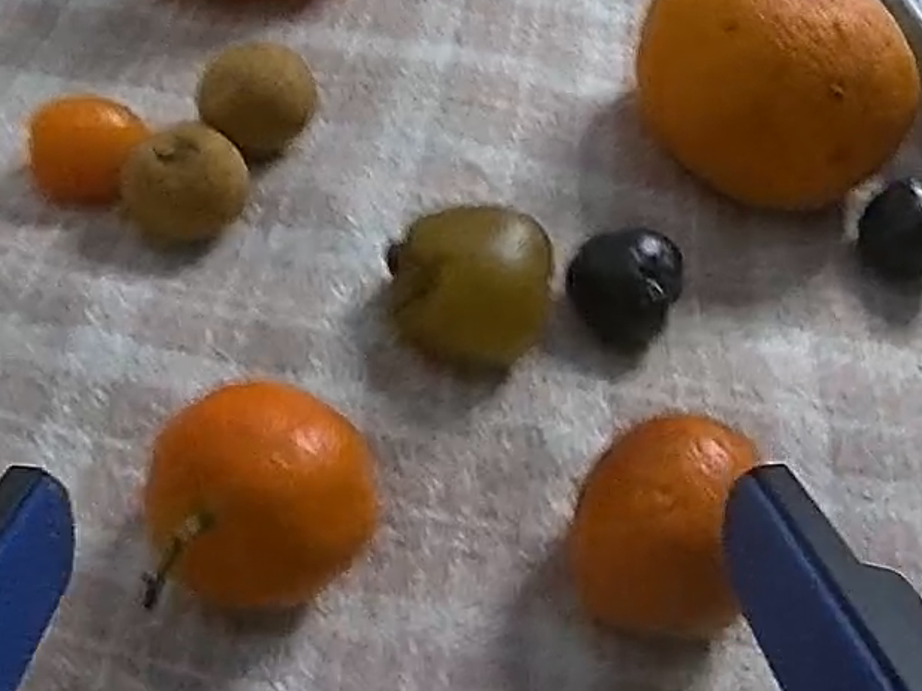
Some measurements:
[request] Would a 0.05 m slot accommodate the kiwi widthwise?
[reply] Yes.
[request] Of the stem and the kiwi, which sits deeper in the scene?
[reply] Of the two, the stem and the kiwi, the farther is the kiwi.
